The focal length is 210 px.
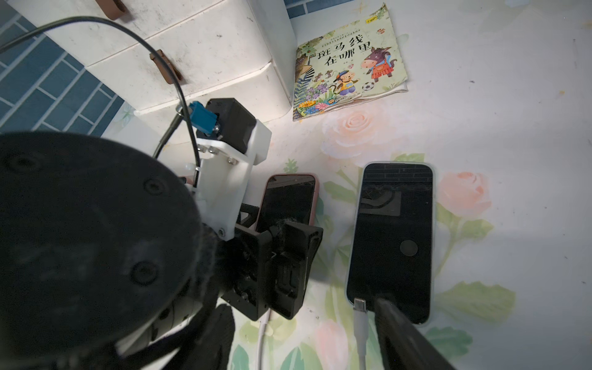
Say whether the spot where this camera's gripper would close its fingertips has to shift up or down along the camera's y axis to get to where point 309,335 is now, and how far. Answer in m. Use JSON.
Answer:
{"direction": "down", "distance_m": 0.081}

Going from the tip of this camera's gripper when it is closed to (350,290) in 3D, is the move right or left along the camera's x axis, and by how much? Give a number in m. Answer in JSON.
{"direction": "right", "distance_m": 0.050}

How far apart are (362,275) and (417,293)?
48 mm

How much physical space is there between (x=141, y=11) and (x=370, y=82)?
29.5 cm

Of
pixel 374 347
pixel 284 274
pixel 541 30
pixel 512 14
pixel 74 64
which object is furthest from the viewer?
pixel 74 64

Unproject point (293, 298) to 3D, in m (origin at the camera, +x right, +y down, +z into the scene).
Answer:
(-0.004, 0.074, 0.157)

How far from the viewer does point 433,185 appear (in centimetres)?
21.5

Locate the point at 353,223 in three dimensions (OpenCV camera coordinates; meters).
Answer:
(0.062, 0.033, 0.235)

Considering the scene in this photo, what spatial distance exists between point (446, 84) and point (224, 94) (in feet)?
1.00

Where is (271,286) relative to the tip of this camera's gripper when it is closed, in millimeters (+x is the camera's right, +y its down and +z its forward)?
(-22, 17, 64)

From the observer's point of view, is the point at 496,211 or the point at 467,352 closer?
the point at 467,352

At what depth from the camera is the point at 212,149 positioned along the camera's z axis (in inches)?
5.61

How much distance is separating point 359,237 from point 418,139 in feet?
0.45

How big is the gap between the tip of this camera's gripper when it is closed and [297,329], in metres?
0.14

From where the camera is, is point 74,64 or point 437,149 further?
point 74,64

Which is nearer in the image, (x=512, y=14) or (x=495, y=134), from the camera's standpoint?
(x=495, y=134)

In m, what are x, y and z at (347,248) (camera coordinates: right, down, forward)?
(0.053, 0.057, 0.226)

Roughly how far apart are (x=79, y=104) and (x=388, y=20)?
0.75m

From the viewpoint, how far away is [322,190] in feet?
0.88

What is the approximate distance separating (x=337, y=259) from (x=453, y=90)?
246mm

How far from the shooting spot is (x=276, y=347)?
0.21 metres

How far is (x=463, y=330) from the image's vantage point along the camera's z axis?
0.17m

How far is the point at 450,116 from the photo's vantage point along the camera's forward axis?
25.0 cm

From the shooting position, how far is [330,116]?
315 mm

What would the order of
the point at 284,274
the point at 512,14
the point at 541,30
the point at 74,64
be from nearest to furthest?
the point at 284,274, the point at 541,30, the point at 512,14, the point at 74,64

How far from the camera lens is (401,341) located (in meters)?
0.07

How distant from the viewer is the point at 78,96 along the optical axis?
1.754ft
